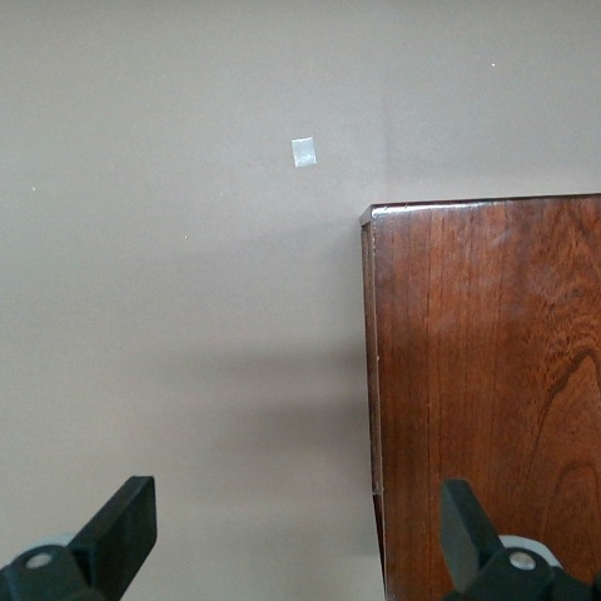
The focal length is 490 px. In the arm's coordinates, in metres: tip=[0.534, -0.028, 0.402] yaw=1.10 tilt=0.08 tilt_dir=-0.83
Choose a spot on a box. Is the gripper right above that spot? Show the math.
Box: pixel (550, 377)
Where the gripper would land: (330, 303)
Gap right in the picture ~ 0.169 m
Gap up in the picture ~ -0.026 m
Picture right, in the arm's axes = (cos(yaw), sin(yaw)) = (cos(1.10), sin(1.10)) = (0.454, 0.891)
Picture up, in the arm's axes = (-sin(yaw), cos(yaw)) = (-0.891, 0.454)
Move = gap right * picture right + gap up * picture up = 0.169 * (0.454, 0.891) + (-0.026) * (-0.891, 0.454) = (0.100, 0.139) m
Goal = tip + move = (0.534, -0.028) + (0.100, 0.139) = (0.634, 0.111) m
Length of the move = sqrt(0.100**2 + 0.139**2) = 0.171 m
Lined up (within 0.02 m)? 0.171 >= 0.02, so no
